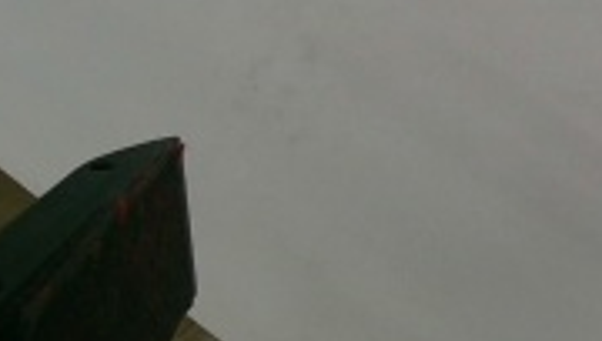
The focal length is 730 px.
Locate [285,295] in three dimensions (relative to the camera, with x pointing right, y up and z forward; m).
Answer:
(-0.004, -0.040, 0.241)

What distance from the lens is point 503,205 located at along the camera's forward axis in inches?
8.59

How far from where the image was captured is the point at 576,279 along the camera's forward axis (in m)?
0.213

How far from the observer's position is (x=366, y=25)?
0.751 feet

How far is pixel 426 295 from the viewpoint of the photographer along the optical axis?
227 millimetres

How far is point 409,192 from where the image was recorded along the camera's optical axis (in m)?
0.227

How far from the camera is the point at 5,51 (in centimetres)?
26.9

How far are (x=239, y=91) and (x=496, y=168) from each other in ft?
0.286

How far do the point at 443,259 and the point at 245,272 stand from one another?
6.5 centimetres

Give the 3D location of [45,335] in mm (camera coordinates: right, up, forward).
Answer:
(-22, -14, 69)

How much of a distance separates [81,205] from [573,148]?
0.545 ft

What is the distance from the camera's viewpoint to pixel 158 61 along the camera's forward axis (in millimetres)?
252

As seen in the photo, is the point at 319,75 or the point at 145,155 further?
the point at 319,75

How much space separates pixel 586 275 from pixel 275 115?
0.110 metres

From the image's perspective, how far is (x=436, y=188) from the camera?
0.224m

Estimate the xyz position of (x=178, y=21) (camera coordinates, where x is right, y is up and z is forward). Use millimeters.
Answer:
(-39, 50, 249)

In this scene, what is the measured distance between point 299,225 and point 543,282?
7.9 cm

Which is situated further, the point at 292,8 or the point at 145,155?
the point at 292,8

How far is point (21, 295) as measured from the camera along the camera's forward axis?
2.68 inches

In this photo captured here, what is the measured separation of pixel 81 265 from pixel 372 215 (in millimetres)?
163
